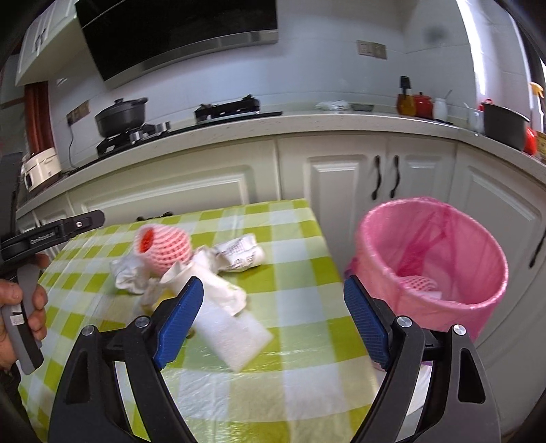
Question: Please tell me whether the spot at pixel (337, 106) or the pink-lined bin seen at (433, 269) is farther from the camera. Use a full sentence.
Answer: Of the two, the spot at pixel (337, 106) and the pink-lined bin seen at (433, 269), the farther is the spot at pixel (337, 106).

Question: What is the distance between the camera and the spot at pixel (357, 177)? Use cm. Use a full sentence.
Answer: The distance between the camera and the spot at pixel (357, 177) comes out to 52.2 cm.

Question: Is the spot at pixel (274, 315) nearer to the camera than the spot at pixel (324, 148), or the other way round? Use a full sentence.
Answer: Between the spot at pixel (324, 148) and the spot at pixel (274, 315), the one closer to the camera is the spot at pixel (274, 315).

Question: Work out which of the spot at pixel (118, 240) and the spot at pixel (398, 78) is closer to the camera. Use a full sentence.
Answer: Of the spot at pixel (118, 240) and the spot at pixel (398, 78), the lower depth value goes to the spot at pixel (118, 240).

Question: Work out how far the spot at pixel (224, 392) is from the camera's viewpoint. Use cm. Use a full sentence.
Answer: Seen from the camera, the spot at pixel (224, 392) lies at a depth of 15.9 cm.

